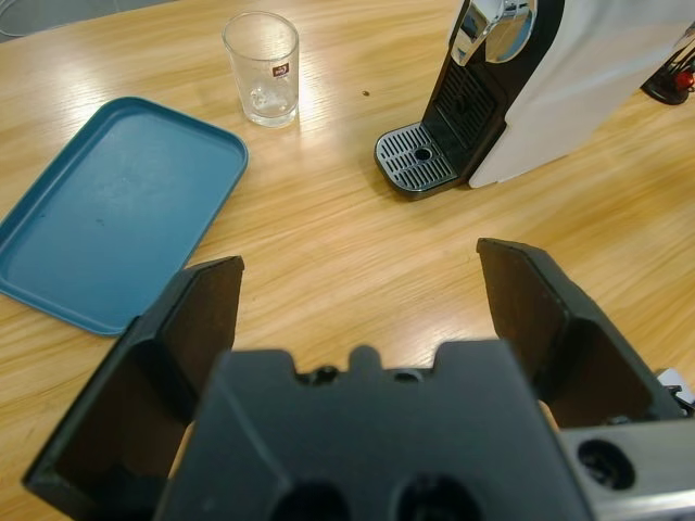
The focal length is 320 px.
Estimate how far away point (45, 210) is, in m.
0.308
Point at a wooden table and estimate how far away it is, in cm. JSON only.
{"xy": [326, 250], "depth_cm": 33.6}
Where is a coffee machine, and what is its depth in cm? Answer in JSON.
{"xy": [521, 76], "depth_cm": 24.5}
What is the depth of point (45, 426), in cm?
25.2
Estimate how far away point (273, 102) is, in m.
0.345
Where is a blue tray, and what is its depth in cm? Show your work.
Location: (109, 212)
Opposite edges: (38, 309), (195, 119)
Size in pixels = sqrt((195 - 38)**2 + (309 - 119)**2) = 246 px
Physical size ~ 24.1 cm
Depth = focal length * physical size / size in pixels = 320 * 24.1 / 246 = 31.3 cm
